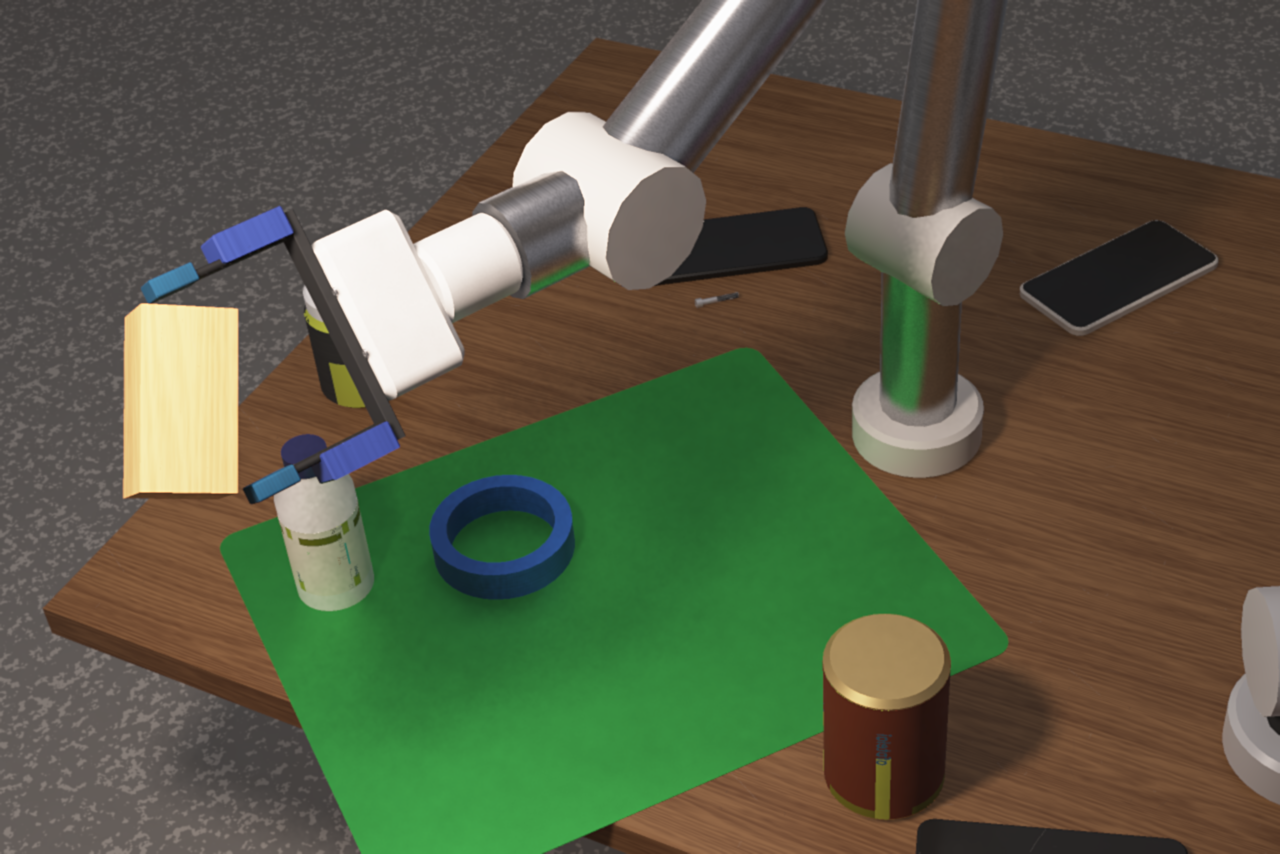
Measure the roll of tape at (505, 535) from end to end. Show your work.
Real span: about 9.7 cm
Endpoints: (433, 550), (572, 523)
Span in the image = sqrt((572 - 433)^2 + (550 - 523)^2) = 142 px
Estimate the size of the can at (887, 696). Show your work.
Real span: about 12.6 cm
Endpoints: (887, 614), (887, 819)
Span in the image = 819 - 614 = 205 px
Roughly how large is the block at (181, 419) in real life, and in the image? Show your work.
Real span: about 9.1 cm
Endpoints: (181, 306), (181, 498)
Span in the image = 498 - 306 = 192 px
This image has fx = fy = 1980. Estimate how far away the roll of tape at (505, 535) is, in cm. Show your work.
Distance = focal length * real span / span in the image = 1980 * 9.7 / 142 = 135.3 cm
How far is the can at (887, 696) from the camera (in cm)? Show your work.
Distance = focal length * real span / span in the image = 1980 * 12.6 / 205 = 121.7 cm
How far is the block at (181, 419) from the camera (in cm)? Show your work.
Distance = focal length * real span / span in the image = 1980 * 9.1 / 192 = 93.8 cm
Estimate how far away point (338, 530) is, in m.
1.313
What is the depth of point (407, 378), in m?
0.989
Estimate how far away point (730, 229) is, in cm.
164.5
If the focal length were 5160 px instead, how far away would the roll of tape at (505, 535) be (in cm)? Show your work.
Distance = focal length * real span / span in the image = 5160 * 9.7 / 142 = 352.5 cm
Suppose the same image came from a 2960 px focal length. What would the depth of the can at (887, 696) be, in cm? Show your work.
Distance = focal length * real span / span in the image = 2960 * 12.6 / 205 = 181.9 cm
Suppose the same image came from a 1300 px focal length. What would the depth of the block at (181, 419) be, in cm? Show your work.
Distance = focal length * real span / span in the image = 1300 * 9.1 / 192 = 61.6 cm
